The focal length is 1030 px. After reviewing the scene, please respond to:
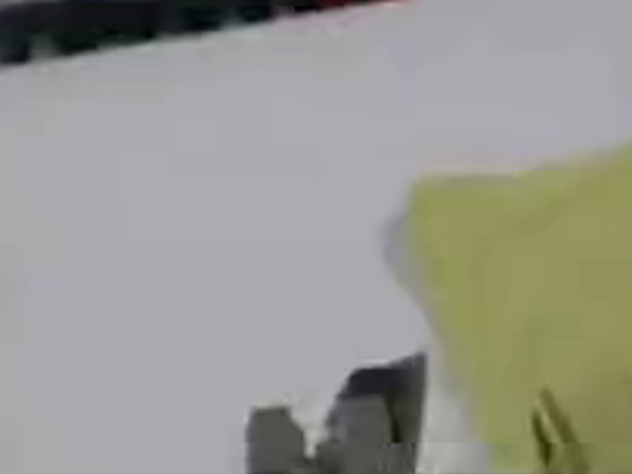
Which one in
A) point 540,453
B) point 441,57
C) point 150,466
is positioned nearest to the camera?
point 540,453

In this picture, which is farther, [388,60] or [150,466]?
[388,60]

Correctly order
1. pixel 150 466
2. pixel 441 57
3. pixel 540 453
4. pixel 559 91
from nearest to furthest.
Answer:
pixel 540 453 < pixel 150 466 < pixel 559 91 < pixel 441 57

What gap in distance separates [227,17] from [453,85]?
0.85m

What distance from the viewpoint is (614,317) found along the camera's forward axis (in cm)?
35.3

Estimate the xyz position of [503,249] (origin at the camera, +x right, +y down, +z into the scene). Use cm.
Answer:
(7.5, 0.5, 40.4)

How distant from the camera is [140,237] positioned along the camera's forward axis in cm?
48.3

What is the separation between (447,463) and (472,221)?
0.431 feet

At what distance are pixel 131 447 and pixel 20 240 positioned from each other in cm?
17.2

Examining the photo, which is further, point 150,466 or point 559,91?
point 559,91

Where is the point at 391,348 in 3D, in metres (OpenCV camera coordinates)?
(0.029, 0.040, 0.376)

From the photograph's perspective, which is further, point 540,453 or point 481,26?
point 481,26

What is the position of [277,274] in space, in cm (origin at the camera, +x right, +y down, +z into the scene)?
(-1.4, 1.5, 43.3)

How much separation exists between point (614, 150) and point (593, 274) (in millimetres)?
100

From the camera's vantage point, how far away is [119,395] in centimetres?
38.9

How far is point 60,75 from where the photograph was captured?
67.2 centimetres

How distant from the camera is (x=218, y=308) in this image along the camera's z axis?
1.387 ft

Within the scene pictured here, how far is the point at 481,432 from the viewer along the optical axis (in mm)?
327

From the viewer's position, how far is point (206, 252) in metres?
0.46

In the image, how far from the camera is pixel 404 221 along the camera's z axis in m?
0.45

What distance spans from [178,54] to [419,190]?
26.8cm

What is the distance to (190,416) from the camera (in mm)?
370

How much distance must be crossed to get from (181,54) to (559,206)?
32.5 centimetres
